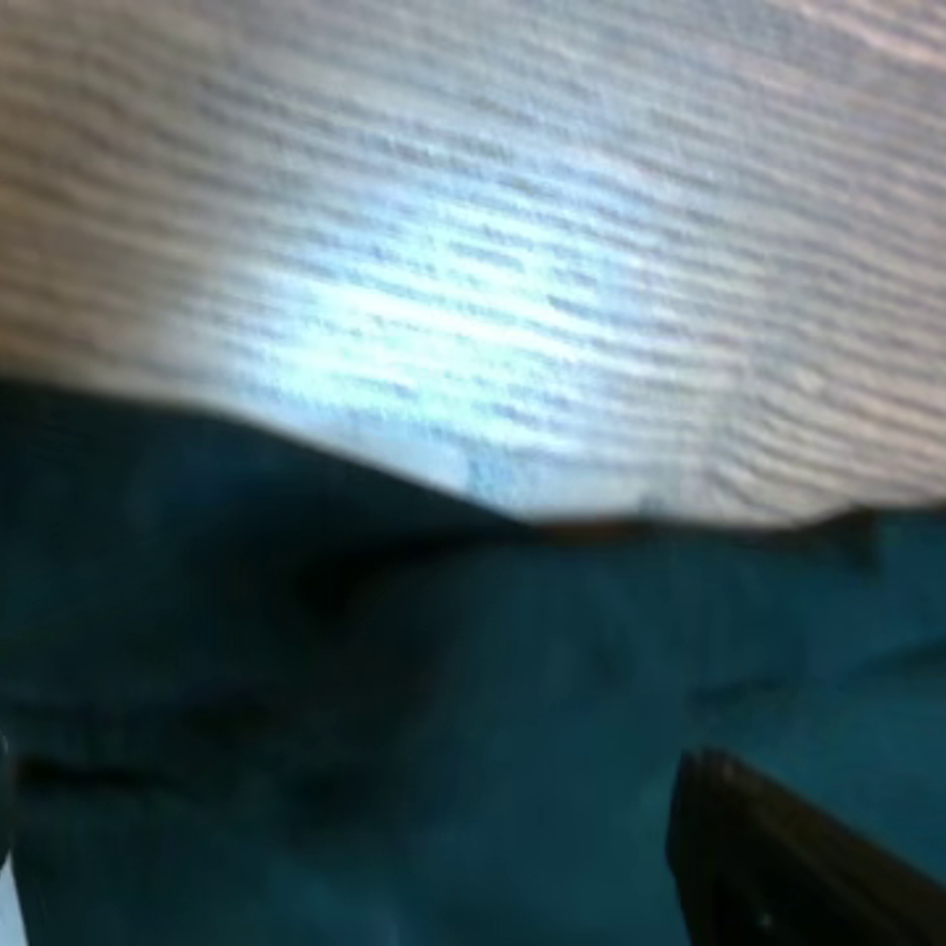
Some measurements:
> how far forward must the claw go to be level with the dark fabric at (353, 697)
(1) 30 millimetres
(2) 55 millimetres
2
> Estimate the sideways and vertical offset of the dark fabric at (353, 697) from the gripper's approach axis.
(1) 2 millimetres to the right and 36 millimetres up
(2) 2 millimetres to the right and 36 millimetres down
2
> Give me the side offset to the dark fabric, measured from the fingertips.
2 millimetres to the right
